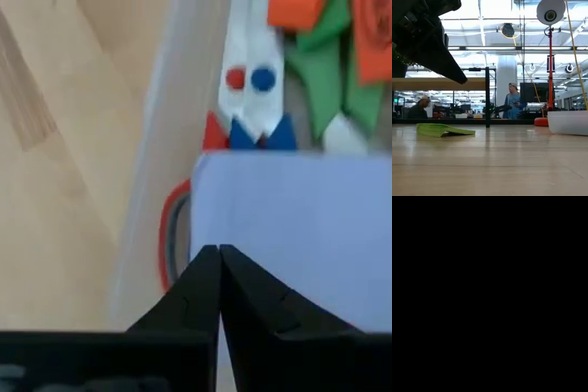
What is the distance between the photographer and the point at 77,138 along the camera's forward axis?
7.56 inches

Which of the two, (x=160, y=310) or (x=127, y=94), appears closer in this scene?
(x=160, y=310)

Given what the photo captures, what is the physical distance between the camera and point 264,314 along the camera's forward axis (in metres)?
0.065

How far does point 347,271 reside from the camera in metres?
0.119

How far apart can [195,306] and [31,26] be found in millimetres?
201

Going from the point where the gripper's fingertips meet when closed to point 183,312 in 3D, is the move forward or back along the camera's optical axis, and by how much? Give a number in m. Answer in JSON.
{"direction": "back", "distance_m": 0.045}

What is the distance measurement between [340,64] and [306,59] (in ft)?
0.044

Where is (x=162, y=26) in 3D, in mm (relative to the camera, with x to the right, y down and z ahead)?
(-17, -85, 178)

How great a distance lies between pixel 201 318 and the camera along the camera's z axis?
0.204ft

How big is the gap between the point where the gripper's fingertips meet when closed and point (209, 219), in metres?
0.016

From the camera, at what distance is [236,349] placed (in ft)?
0.272

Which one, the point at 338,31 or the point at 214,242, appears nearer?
the point at 214,242

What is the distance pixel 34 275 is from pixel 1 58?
13.1cm

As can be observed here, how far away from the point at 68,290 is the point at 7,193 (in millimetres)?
69

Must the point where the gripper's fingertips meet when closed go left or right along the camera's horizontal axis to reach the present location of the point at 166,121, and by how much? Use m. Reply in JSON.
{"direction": "left", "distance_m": 0.021}

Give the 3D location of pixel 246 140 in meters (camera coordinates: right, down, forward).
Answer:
(0.021, -0.023, 0.148)

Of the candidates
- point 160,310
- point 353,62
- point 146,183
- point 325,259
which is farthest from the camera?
point 146,183

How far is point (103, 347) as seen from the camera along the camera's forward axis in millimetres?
35

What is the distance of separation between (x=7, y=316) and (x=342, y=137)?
0.207 metres

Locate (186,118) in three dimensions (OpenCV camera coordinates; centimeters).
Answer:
(-0.5, -3.8, 17.4)

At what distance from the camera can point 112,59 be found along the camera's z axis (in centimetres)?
18.6

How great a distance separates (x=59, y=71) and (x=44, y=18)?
0.106 ft

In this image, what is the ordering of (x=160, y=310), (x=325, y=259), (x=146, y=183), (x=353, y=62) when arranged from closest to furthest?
(x=160, y=310)
(x=325, y=259)
(x=353, y=62)
(x=146, y=183)

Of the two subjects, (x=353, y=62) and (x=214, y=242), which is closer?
(x=214, y=242)

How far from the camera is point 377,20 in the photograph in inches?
5.24

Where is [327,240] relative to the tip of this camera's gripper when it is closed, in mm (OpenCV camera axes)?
(37, -4, 11)

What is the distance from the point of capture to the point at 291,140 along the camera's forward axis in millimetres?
145
